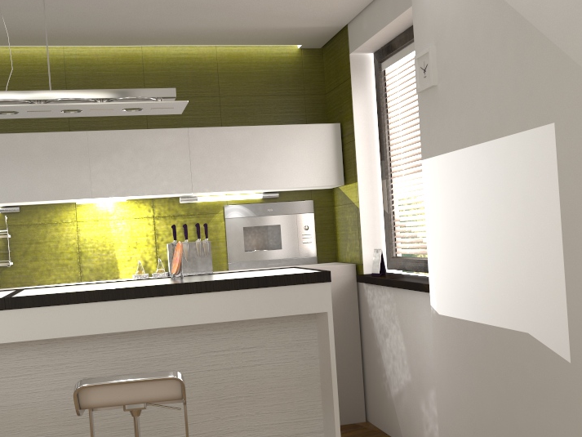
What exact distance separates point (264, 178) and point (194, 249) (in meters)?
0.69

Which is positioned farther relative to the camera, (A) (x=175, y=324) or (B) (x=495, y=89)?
(A) (x=175, y=324)

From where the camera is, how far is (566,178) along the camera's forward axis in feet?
8.20

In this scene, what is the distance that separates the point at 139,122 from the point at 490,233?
2.87m

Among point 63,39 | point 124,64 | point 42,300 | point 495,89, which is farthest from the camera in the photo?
point 124,64

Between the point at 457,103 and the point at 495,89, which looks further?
the point at 457,103

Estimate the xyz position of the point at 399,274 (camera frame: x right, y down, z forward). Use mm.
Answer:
(683, 355, 4552)

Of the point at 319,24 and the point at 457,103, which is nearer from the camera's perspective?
the point at 457,103

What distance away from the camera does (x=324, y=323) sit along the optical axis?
3.51m

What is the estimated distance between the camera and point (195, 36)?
191 inches

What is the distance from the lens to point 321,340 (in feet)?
11.8

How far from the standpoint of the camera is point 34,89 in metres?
4.89

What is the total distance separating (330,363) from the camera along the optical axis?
11.4ft

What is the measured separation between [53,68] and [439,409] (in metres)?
3.34

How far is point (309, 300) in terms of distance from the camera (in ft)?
11.3

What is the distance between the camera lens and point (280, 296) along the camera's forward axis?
340 cm

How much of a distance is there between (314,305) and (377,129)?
1.83m

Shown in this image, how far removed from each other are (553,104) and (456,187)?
780mm

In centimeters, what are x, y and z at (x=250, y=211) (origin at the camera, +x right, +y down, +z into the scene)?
(-29, -5, 521)

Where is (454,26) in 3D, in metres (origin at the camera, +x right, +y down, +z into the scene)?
(0.71, -0.84, 3.21)

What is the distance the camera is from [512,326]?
288 cm

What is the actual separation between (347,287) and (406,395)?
3.05 ft

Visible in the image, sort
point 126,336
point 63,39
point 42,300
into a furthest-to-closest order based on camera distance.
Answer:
point 63,39 > point 126,336 > point 42,300
